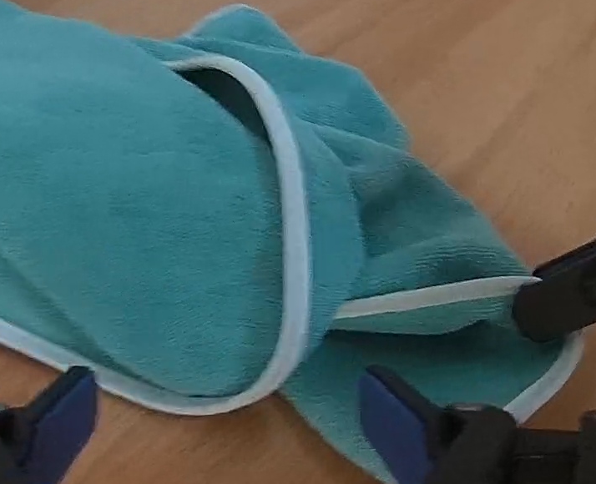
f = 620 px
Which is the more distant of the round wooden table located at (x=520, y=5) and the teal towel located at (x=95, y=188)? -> The farther one is the round wooden table.
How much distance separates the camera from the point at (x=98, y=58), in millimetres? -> It's roughly 225 millimetres from the lens.
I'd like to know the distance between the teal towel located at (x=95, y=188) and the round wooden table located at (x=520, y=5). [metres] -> Just about 0.313 metres.
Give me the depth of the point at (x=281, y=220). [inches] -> Somewhere near 7.8 inches.
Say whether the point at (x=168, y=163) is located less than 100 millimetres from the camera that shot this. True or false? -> False
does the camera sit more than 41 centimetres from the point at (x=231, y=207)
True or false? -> False
